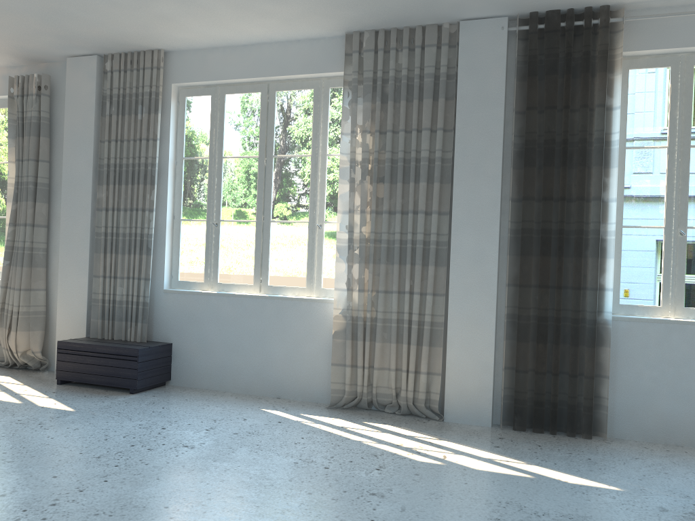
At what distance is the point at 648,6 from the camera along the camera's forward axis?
446 centimetres

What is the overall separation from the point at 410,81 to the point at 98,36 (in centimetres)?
291

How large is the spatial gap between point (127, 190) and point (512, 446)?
4.23 metres

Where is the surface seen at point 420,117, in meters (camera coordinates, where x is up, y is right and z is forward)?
(1.25, 0.61, 5.00)

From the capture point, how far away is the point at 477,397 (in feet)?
15.6

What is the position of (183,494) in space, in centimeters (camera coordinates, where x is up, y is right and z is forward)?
(-117, -85, 312)

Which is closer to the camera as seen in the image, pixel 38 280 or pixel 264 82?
pixel 264 82

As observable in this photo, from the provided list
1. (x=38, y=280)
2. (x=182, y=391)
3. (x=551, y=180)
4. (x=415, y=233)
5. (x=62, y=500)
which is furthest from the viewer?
(x=38, y=280)

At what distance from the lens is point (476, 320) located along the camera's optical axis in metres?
4.76

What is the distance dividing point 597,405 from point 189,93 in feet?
15.1

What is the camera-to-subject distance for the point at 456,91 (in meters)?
4.89

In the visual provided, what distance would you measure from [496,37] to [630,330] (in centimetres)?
248

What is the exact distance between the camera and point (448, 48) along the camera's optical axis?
490cm

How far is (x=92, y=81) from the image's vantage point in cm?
600

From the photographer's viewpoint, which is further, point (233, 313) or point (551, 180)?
point (233, 313)

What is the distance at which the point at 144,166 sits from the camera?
5811 mm

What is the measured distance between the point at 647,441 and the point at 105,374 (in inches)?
178

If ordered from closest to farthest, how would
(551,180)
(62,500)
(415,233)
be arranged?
(62,500)
(551,180)
(415,233)

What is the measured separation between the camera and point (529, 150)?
4.63 m

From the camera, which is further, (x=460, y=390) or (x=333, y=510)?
(x=460, y=390)

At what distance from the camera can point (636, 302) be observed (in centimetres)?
459

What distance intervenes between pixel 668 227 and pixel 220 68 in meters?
4.11

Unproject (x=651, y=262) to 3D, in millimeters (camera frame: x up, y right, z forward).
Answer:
(40, 2308, 4562)
